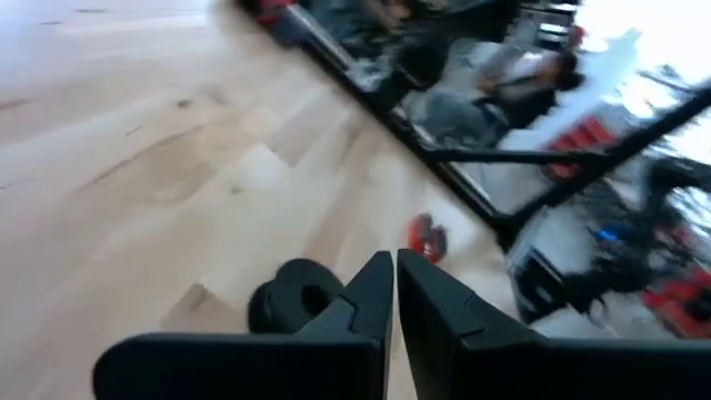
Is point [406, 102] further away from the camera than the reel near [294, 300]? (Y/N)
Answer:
Y
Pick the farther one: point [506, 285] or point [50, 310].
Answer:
point [506, 285]
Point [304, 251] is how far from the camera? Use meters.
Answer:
0.321 m
